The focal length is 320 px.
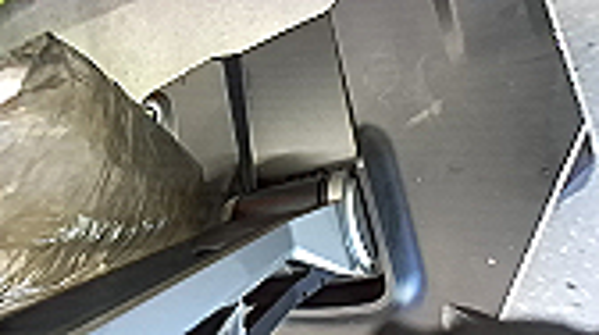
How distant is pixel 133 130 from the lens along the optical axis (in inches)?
12.22

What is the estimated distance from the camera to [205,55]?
2.772 ft

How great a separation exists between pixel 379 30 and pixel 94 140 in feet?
1.131

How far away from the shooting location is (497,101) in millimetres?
354

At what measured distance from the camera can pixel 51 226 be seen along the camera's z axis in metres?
0.248

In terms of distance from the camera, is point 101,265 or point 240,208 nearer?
point 101,265

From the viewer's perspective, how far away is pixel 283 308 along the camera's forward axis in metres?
0.270

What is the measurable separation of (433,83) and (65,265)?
1.350ft

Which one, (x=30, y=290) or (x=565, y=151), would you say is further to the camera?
(x=565, y=151)

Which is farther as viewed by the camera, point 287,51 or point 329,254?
point 287,51

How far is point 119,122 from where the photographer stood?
29.5cm

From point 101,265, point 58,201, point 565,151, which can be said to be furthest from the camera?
point 565,151

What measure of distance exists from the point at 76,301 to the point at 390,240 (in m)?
0.298

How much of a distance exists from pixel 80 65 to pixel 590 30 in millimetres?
715

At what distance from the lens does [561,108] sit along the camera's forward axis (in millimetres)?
327

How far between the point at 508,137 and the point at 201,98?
1.473ft

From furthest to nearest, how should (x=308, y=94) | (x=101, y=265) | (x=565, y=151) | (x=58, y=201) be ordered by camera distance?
(x=308, y=94) → (x=565, y=151) → (x=101, y=265) → (x=58, y=201)

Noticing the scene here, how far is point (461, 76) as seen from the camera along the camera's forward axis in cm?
37.1

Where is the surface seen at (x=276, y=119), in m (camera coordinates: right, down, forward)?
(-0.037, -0.079, 0.522)

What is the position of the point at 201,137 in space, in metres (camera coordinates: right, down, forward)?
(-0.165, -0.052, 0.545)

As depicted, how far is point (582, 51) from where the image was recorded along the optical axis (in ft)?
1.709

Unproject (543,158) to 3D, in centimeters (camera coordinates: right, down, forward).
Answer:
(25.4, -1.0, 33.3)

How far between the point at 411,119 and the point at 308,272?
223 mm
